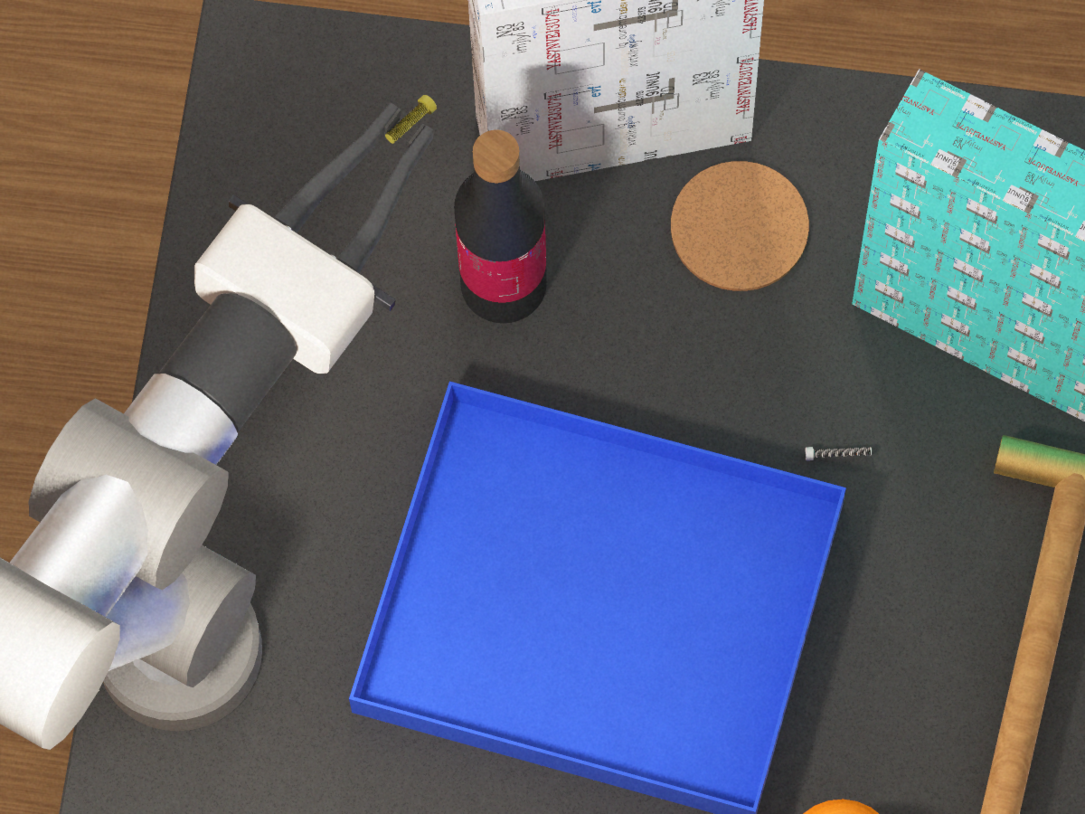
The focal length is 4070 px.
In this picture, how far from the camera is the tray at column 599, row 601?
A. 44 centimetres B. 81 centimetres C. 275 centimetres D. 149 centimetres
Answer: C
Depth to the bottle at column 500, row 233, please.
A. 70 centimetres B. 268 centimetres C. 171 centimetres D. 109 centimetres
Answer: B
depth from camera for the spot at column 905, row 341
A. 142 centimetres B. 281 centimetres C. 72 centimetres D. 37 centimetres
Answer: B
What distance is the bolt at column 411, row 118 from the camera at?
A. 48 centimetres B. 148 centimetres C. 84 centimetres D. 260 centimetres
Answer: D
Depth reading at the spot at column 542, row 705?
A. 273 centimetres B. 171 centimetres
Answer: A
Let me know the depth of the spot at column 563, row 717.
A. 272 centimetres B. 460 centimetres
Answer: A
